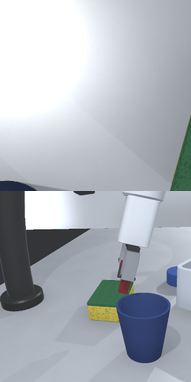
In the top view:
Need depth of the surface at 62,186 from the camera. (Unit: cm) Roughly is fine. 22 cm
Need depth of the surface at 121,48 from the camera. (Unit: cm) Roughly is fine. 21 cm
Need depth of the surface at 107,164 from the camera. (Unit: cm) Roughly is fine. 21 cm
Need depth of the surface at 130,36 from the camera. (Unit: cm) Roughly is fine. 21 cm
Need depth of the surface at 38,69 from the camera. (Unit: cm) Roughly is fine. 22 cm
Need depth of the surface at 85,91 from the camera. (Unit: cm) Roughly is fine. 21 cm
